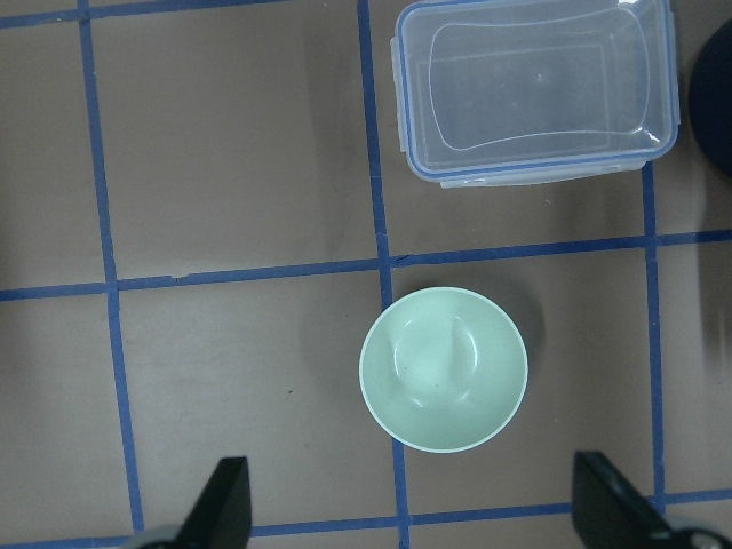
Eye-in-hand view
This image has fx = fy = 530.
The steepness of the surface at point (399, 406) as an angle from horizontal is 61°.
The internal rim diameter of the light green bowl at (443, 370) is 126 mm.
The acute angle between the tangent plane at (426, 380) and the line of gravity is 85°.
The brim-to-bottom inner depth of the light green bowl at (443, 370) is 49 mm.
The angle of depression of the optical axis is 85°.
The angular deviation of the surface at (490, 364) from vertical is 33°.
